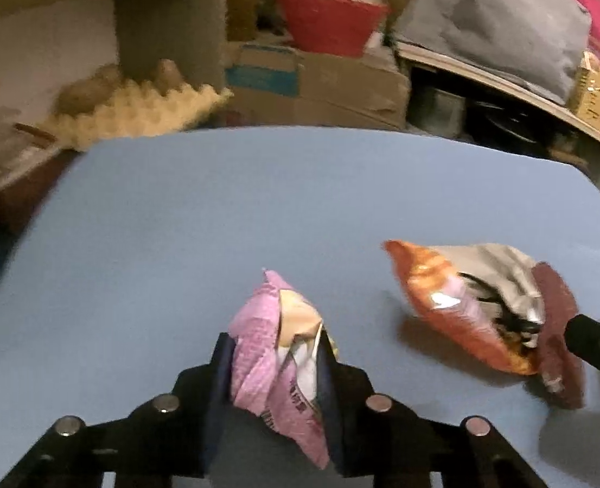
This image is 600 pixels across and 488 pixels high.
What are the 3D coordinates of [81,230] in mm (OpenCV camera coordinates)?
(-158, -11, 206)

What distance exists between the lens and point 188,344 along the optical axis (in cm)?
15.2

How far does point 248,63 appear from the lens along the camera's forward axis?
1.930ft

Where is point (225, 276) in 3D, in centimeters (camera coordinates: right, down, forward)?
(-4.2, 1.8, 18.8)

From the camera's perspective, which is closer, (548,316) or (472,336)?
(472,336)

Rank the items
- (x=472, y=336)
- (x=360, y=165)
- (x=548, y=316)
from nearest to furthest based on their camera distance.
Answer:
(x=472, y=336) → (x=548, y=316) → (x=360, y=165)

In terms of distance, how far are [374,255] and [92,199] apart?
0.726ft

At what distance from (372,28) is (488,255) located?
0.616 m

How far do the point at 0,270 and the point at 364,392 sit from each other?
363 millimetres

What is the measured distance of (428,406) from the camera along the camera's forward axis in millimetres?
138

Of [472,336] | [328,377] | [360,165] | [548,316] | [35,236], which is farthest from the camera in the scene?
[360,165]

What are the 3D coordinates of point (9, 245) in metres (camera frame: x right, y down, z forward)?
(-0.318, -0.001, 0.265)

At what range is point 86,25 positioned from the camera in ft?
1.526

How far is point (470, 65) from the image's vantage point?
0.689 meters

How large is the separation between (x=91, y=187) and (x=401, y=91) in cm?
51.9

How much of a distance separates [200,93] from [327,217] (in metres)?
0.487

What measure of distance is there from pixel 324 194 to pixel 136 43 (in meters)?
0.624

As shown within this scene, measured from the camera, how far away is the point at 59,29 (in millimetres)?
404

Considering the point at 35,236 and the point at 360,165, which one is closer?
the point at 35,236

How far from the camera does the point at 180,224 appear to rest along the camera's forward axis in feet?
0.711

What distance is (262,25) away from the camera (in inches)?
32.79

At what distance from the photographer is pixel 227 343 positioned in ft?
0.333

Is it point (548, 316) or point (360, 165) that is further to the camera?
point (360, 165)
